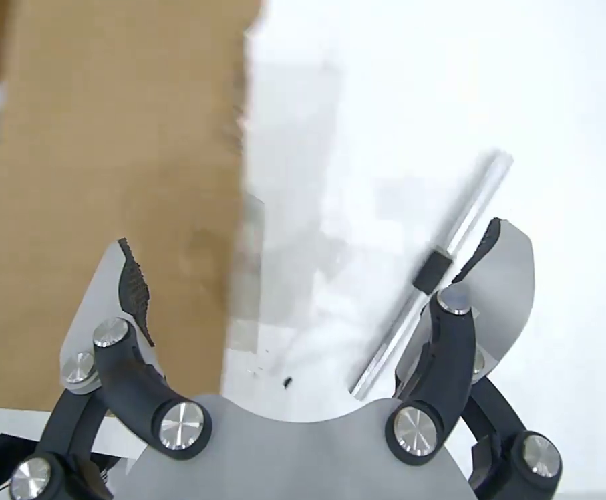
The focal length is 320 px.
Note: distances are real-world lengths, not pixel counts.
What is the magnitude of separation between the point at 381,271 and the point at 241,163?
0.162 meters

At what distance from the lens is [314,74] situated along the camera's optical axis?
0.871ft

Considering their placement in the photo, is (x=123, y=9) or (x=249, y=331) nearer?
(x=123, y=9)

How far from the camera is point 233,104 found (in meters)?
0.145

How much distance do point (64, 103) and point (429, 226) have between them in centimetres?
24.8

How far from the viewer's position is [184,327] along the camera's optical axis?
0.168m

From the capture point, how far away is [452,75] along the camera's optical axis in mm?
245

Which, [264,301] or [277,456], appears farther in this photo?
[264,301]

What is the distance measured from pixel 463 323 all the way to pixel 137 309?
9.0 centimetres

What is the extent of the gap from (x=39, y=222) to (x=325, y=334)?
0.211 meters

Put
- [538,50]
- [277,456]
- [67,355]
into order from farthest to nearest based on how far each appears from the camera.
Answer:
[538,50]
[67,355]
[277,456]

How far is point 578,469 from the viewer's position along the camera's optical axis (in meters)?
0.253

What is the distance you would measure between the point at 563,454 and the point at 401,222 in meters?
0.229

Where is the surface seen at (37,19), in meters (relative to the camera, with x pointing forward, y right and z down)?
(0.132, -0.124, -0.105)

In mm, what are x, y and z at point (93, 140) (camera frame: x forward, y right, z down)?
(144, -98, -50)

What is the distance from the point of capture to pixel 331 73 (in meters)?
0.263

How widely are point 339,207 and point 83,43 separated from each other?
0.646 ft

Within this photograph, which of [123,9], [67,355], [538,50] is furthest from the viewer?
[538,50]

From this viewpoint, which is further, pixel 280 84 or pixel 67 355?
pixel 280 84

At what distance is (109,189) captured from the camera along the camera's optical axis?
0.149 meters

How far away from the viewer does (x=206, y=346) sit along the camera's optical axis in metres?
0.173

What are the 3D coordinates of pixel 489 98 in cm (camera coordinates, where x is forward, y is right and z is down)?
(24.1, 15.2, -12.2)

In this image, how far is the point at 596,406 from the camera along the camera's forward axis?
0.247m
